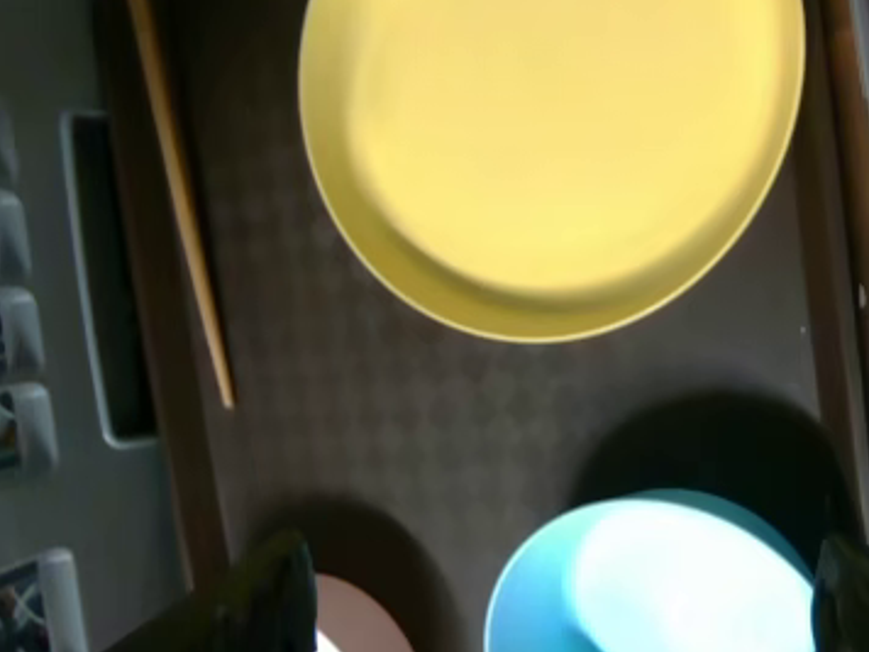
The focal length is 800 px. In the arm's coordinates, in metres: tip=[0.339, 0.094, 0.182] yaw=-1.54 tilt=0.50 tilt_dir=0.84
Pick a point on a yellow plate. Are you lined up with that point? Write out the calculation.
Yellow plate: pixel (552, 37)
Going straight down, the gripper lands at: (760, 366)
Offset right in the picture ~ -0.075 m
Offset up in the picture ~ 0.114 m
Picture right, in the arm's axes = (cos(yaw), sin(yaw)) = (cos(-1.54), sin(-1.54)) = (0.031, -1.000)
Picture up, in the arm's axes = (-sin(yaw), cos(yaw)) = (1.000, 0.031)
Move = offset right * picture right + offset up * picture up = -0.075 * (0.031, -1.000) + 0.114 * (1.000, 0.031) = (0.112, 0.079) m
Target = tip + move = (0.339, 0.094) + (0.112, 0.079) = (0.451, 0.173) m
Length of the move = sqrt(0.112**2 + 0.079**2) = 0.137 m
Lined up (within 0.02 m)? 0.137 >= 0.02, so no
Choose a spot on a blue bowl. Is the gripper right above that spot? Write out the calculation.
Blue bowl: pixel (650, 648)
Going straight down, the gripper lands at: (760, 366)
Offset right in the picture ~ -0.037 m
Offset up in the picture ~ -0.109 m
Picture right, in the arm's axes = (cos(yaw), sin(yaw)) = (cos(-1.54), sin(-1.54)) = (0.031, -1.000)
Picture up, in the arm's axes = (-sin(yaw), cos(yaw)) = (1.000, 0.031)
Move = offset right * picture right + offset up * picture up = -0.037 * (0.031, -1.000) + (-0.109) * (1.000, 0.031) = (-0.110, 0.034) m
Target = tip + move = (0.339, 0.094) + (-0.110, 0.034) = (0.229, 0.128) m
Length of the move = sqrt((-0.110)**2 + 0.034**2) = 0.115 m
Lined up (within 0.02 m)? 0.115 >= 0.02, so no
